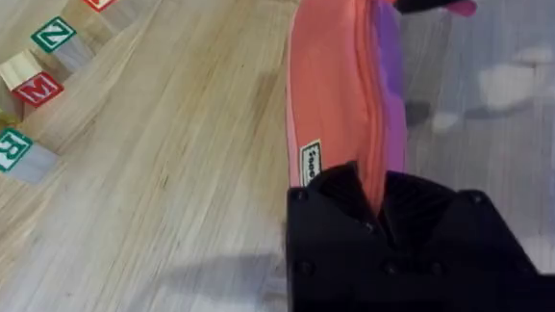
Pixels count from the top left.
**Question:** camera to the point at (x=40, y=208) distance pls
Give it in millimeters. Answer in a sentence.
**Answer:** The point at (x=40, y=208) has a depth from the camera of 278 millimeters.

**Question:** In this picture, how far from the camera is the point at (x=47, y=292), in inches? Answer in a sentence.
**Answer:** Relative to the camera, the point at (x=47, y=292) sits at a depth of 10.0 inches.

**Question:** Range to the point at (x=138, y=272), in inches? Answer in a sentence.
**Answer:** The depth of the point at (x=138, y=272) is 10.1 inches.

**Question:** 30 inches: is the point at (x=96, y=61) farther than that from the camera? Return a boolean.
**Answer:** False

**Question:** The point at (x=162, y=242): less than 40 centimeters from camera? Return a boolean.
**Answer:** True

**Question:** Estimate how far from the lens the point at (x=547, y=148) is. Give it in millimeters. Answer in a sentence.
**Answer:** The depth of the point at (x=547, y=148) is 276 millimeters.

